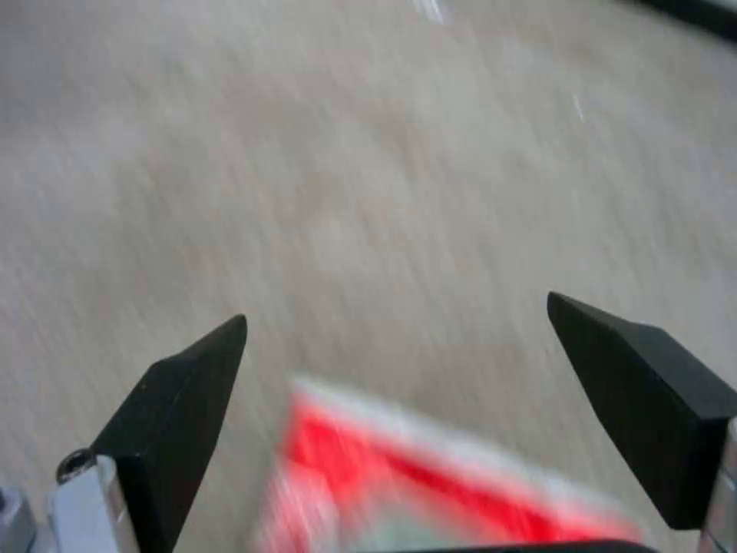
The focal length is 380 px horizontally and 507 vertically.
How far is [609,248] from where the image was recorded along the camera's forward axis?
0.269 meters

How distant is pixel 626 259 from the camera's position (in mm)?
265

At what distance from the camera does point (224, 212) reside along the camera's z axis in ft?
0.731

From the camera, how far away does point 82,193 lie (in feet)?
0.693

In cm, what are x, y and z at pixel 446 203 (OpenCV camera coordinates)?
(5.4, -3.6, 26.4)

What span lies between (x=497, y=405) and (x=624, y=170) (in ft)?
0.825

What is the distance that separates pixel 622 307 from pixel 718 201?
0.188 metres

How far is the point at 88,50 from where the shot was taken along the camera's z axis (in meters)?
0.291

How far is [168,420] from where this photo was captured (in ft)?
0.261

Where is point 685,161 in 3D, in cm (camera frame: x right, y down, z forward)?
(30.7, -8.1, 36.5)

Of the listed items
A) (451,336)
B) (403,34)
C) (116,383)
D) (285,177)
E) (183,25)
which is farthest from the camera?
(403,34)

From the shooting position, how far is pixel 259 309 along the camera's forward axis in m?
0.190

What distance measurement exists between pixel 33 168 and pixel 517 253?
29.2 cm

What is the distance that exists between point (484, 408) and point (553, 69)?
37.7 centimetres

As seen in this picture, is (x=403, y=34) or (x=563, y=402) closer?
(x=563, y=402)

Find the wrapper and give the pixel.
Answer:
[431, 468]

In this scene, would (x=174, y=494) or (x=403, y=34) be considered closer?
(x=174, y=494)

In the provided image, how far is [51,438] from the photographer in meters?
0.143
